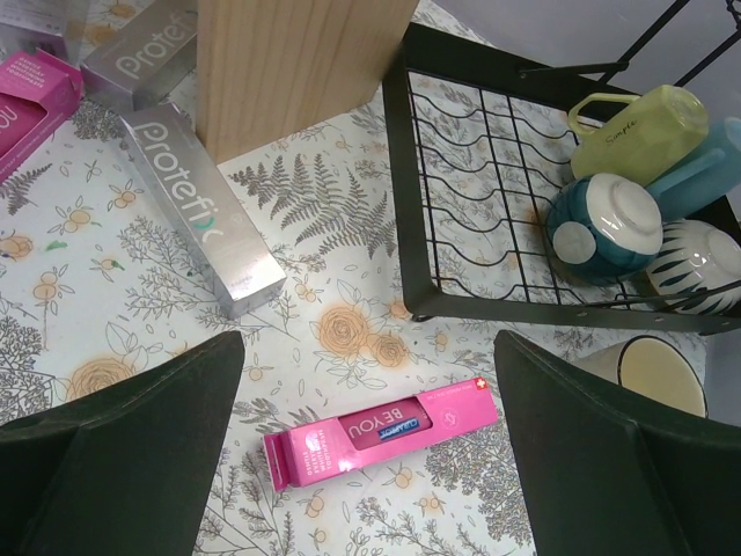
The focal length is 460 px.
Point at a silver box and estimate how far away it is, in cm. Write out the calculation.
Position in the image: (199, 203)
Edge pixels: (144, 110), (261, 304)
Size in the image = √((261 - 144)² + (304 - 110)²) = 227 px
Actual size ≈ 17.1 cm
Distance from the camera = focal length · actual size / size in the image = 460 · 17.1 / 227 = 34.7 cm
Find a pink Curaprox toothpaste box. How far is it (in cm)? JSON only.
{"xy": [307, 454], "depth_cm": 28.9}
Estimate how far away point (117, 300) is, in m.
0.317
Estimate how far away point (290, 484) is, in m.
0.294
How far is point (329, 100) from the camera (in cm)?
42.0
